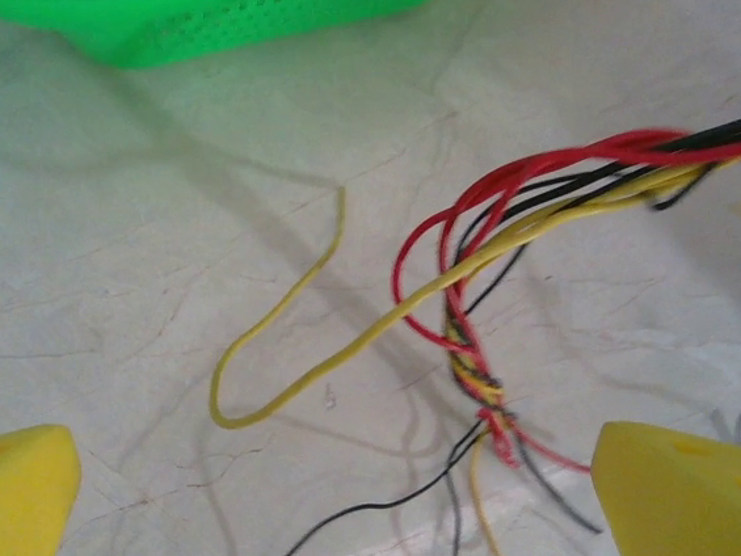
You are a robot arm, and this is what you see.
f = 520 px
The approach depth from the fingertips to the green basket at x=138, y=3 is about 4 in.
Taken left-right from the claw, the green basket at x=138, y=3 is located 2 in left.
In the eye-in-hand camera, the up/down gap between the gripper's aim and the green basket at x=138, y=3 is 3 in up.
